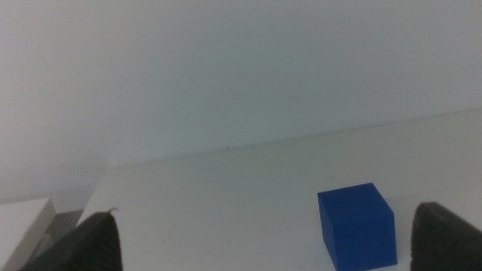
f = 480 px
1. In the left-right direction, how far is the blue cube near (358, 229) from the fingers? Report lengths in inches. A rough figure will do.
My estimate is 3 in to the right.
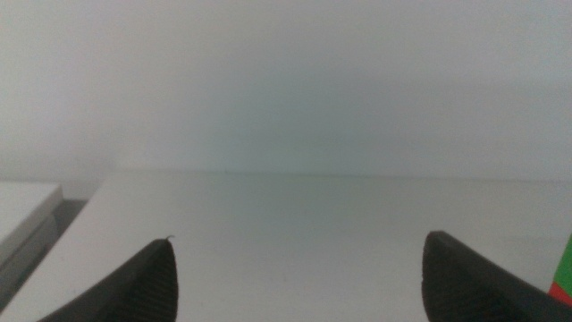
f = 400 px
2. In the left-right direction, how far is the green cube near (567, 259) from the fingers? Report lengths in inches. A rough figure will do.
My estimate is 9 in to the right.
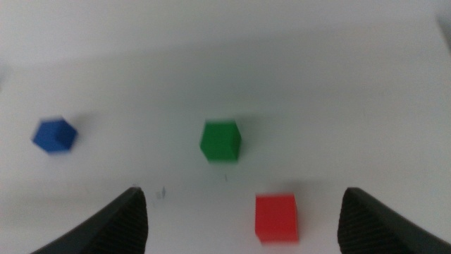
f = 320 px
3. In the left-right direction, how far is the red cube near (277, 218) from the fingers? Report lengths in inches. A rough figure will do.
My estimate is 2 in to the right.
